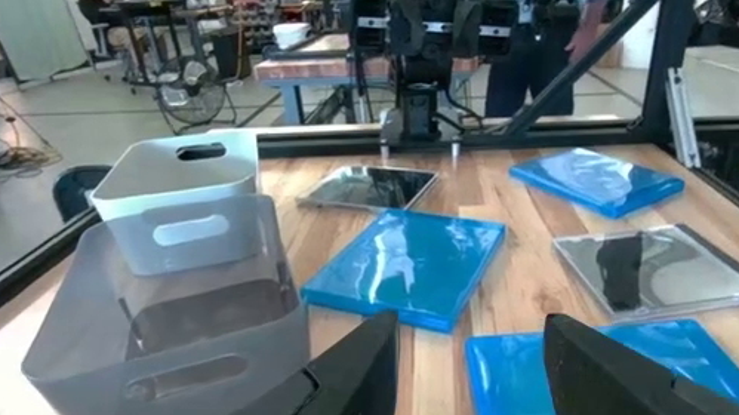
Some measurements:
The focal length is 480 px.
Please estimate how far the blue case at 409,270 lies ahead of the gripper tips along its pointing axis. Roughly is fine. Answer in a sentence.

The along-axis distance from the fingertips to the blue case at 409,270 works out to 30 cm.

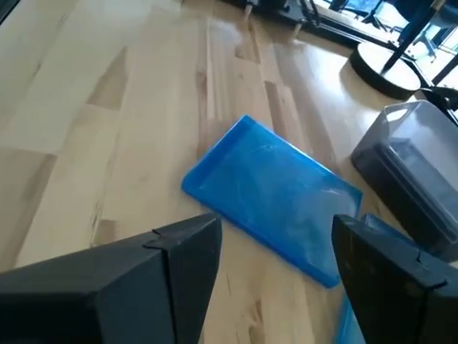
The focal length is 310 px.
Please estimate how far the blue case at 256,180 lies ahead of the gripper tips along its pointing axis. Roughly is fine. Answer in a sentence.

The along-axis distance from the fingertips to the blue case at 256,180 works out to 21 cm.

